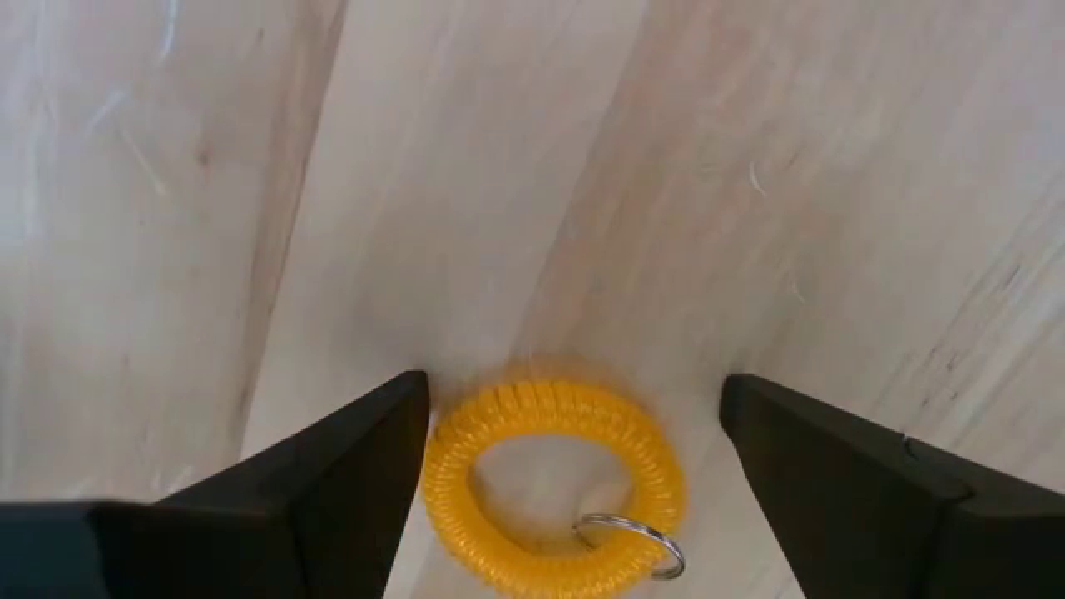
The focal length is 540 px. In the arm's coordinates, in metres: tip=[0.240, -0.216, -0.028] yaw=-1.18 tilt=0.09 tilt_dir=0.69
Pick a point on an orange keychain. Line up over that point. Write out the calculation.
Orange keychain: at (553, 490)
Spot straight below the gripper: (586, 398)
Offset right in the image ≈ -0.007 m
Offset up in the image ≈ -0.011 m
Image right, in the arm's axes = (cos(yaw), sin(yaw)) = (cos(-1.18), sin(-1.18)) = (0.381, -0.925)
Image up, in the arm's axes = (-sin(yaw), cos(yaw)) = (0.925, 0.381)
Move = offset right × image right + offset up × image up = -0.007 × (0.381, -0.925) + (-0.011) × (0.925, 0.381) = (-0.013, 0.002) m
New position = tip + move = (0.240, -0.216) + (-0.013, 0.002) = (0.227, -0.214) m
Distance to move = √((-0.013)² + 0.002²) = 0.013 m
Lined up already (within 0.02 m)? 0.013 < 0.02, so yes
